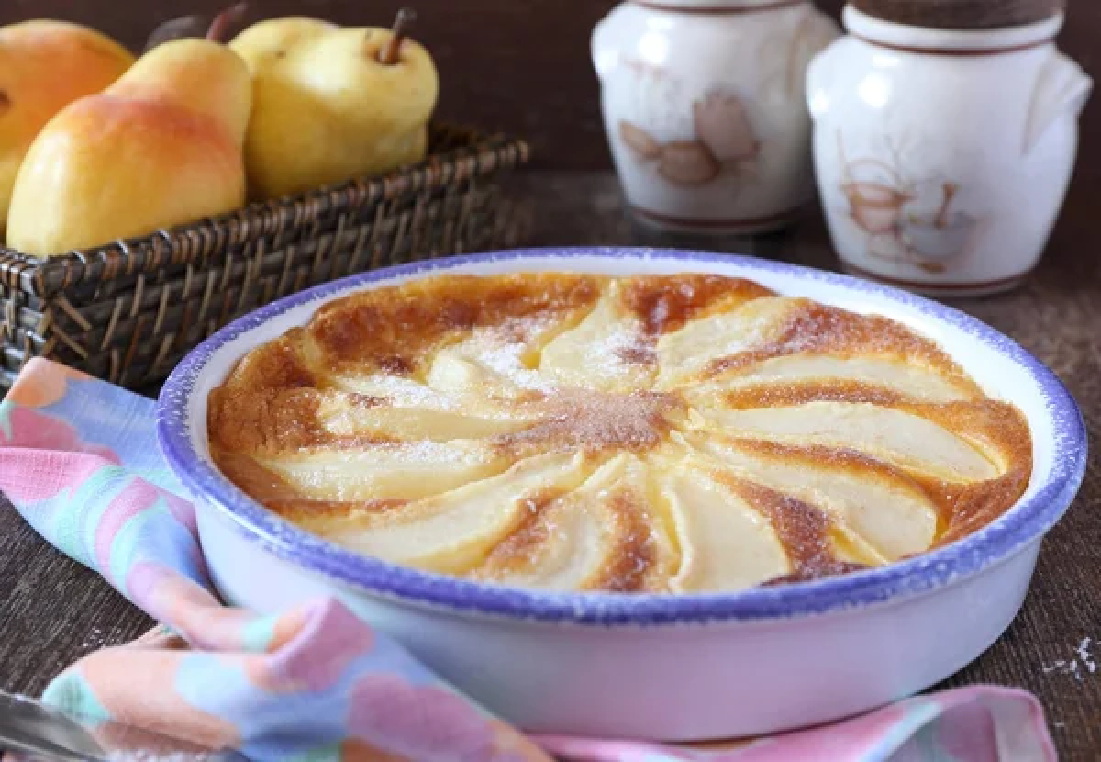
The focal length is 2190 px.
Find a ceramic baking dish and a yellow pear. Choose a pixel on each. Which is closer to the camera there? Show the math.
Ceramic baking dish: pixel (657, 638), depth: about 58.5 cm
Yellow pear: pixel (333, 101), depth: about 88.4 cm
Compare the depths: 58.5 < 88.4
Answer: ceramic baking dish
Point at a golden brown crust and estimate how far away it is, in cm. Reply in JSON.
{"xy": [599, 417], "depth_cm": 70.7}
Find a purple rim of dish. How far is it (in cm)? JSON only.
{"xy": [633, 608], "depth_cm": 57.7}
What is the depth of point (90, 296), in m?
0.79
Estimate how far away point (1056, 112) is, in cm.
89.6
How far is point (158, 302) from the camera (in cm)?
80.9
